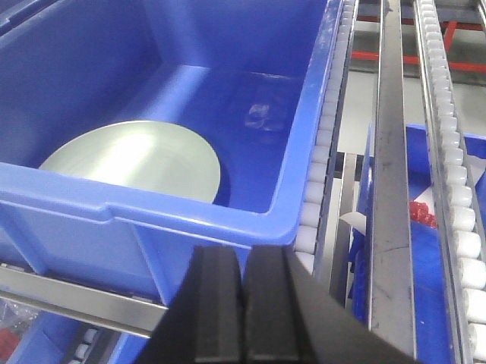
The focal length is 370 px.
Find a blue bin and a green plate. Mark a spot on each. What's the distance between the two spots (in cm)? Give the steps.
Blue bin: at (174, 211), depth ≈ 23.0 cm
Green plate: at (137, 161), depth ≈ 49.5 cm
Offset in the image plane ≈ 10.4 cm
Depth offset = 49.5 - 23.0 = 26.5 cm
Distance = √(offset in the image plane² + depth offset²) = √(10.4² + 26.5²) = 28.5 cm
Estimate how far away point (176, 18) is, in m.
0.633
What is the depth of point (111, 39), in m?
0.569
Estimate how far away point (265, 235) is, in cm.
21.7
